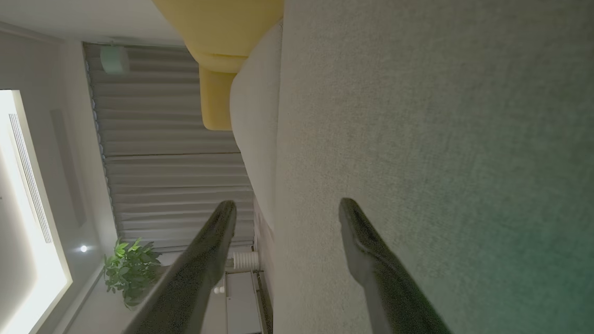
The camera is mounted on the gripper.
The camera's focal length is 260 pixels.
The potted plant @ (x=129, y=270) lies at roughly 9.2 feet from the camera.
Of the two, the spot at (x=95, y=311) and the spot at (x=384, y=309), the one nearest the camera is the spot at (x=384, y=309).
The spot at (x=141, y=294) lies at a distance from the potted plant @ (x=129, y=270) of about 1.2 feet.
